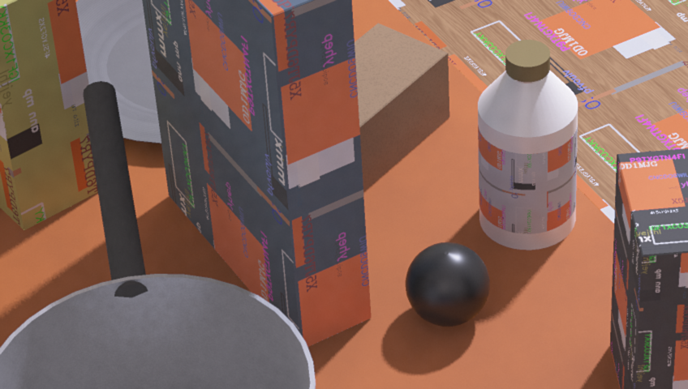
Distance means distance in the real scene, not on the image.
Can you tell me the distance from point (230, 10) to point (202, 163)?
186 millimetres

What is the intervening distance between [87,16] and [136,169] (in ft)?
0.60

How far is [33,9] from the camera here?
1529 mm

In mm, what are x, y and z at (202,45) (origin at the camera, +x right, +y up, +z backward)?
(-91, 96, -1464)

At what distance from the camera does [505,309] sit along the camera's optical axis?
154.3 centimetres

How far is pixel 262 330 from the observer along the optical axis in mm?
1410

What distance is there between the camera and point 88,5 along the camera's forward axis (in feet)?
5.94

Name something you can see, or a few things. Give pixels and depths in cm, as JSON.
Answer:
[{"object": "bottle", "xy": [527, 151], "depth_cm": 152.9}]

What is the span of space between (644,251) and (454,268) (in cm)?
19.4

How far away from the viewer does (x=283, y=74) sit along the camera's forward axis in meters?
1.37

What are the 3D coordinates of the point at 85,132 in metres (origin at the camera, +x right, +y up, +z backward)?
(-0.184, 0.044, -1.618)

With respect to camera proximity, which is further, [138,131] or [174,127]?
[138,131]

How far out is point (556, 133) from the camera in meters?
1.52

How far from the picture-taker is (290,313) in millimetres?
1512

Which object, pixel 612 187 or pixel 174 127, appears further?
pixel 612 187

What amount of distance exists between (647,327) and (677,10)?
1.82 meters

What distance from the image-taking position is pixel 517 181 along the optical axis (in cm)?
154.8

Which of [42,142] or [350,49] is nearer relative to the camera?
[350,49]
